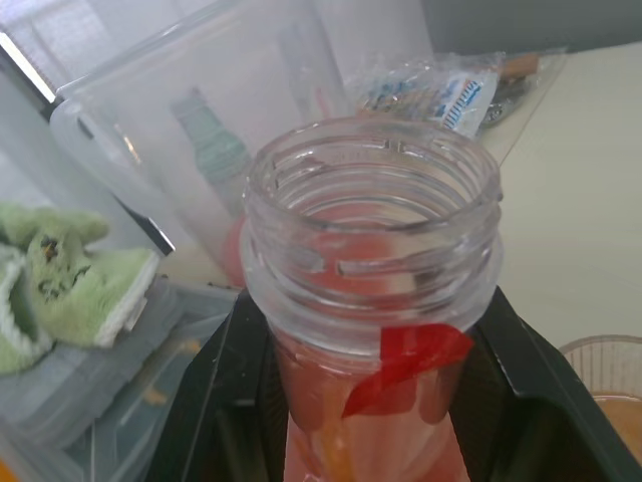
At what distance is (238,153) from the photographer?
0.24 metres

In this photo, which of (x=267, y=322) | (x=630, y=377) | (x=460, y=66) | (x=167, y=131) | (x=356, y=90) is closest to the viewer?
(x=267, y=322)

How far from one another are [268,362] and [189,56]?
19.6 centimetres

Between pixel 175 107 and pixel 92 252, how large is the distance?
0.12 meters

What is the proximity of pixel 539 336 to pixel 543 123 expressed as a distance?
1.568 ft

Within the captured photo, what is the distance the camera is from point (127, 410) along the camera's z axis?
249 mm

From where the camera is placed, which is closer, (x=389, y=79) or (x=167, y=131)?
(x=167, y=131)

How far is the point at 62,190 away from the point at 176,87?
1.533 ft

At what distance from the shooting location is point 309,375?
6.4 cm

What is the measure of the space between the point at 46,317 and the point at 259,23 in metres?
0.21

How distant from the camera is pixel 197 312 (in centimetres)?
29.6

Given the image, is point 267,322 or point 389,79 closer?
point 267,322

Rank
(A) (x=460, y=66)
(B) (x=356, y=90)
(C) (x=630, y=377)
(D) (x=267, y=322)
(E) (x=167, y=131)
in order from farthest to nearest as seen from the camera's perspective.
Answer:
(B) (x=356, y=90)
(A) (x=460, y=66)
(E) (x=167, y=131)
(C) (x=630, y=377)
(D) (x=267, y=322)

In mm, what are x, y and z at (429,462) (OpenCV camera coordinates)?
(23, 44, 78)

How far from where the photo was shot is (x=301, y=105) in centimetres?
25.5

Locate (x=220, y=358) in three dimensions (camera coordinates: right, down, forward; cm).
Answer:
(-1.5, 1.8, 6.1)

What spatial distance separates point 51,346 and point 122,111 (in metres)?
0.15

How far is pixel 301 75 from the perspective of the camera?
25.0 cm

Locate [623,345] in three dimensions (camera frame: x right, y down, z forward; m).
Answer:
(0.128, 0.043, 0.161)

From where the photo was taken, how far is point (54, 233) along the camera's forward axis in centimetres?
25.6

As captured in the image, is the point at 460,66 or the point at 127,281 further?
the point at 460,66

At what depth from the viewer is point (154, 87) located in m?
0.21

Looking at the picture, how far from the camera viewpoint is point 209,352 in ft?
0.21
